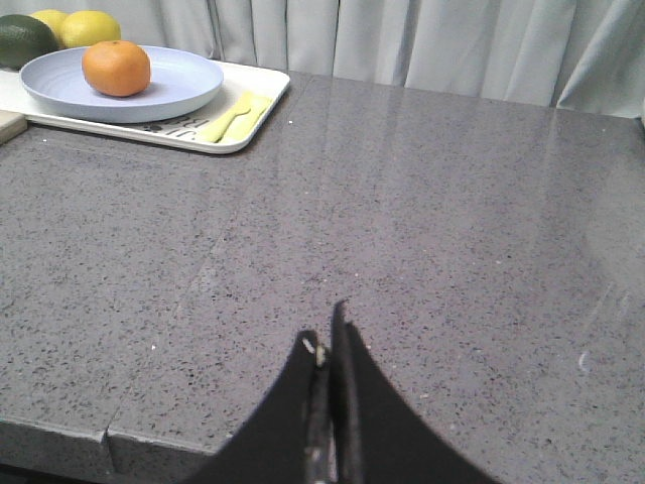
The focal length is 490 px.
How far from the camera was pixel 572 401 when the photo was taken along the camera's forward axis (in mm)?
297

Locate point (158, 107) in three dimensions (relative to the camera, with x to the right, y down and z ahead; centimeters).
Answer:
(-16.9, -12.9, 52.5)

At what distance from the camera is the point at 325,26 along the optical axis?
2.405 ft

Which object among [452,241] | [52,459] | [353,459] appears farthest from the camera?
[452,241]

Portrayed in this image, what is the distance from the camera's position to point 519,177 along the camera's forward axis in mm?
538

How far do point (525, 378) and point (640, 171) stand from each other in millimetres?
400

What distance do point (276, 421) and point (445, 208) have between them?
1.366 feet

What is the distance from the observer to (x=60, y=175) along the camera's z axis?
1.470 ft

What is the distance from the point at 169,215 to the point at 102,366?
158mm

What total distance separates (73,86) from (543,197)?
22.13 inches

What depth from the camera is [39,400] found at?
0.866 feet

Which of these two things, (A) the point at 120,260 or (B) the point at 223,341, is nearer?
(B) the point at 223,341

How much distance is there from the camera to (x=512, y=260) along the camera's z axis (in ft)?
1.343

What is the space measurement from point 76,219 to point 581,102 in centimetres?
69.7

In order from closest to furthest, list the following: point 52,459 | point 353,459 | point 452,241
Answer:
point 353,459, point 52,459, point 452,241

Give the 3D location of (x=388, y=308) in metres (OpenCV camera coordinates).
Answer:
(0.049, 0.054, 0.348)

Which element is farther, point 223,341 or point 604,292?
point 604,292

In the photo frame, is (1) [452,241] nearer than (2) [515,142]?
Yes

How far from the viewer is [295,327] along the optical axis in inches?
12.76

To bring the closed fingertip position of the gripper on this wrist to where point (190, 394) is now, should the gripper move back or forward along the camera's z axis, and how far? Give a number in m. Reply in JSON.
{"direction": "forward", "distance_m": 0.159}

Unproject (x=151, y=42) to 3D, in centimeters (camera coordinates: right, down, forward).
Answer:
(-26.7, -29.8, 79.6)

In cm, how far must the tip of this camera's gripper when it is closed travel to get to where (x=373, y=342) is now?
21.0

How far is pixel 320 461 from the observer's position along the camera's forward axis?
0.074m

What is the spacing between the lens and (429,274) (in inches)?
15.09

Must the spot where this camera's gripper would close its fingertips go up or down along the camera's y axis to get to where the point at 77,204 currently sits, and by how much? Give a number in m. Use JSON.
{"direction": "up", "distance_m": 0.054}

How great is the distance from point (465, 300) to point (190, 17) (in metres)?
0.626

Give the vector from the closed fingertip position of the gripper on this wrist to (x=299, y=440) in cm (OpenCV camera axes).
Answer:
(-0.6, -0.2, -4.6)
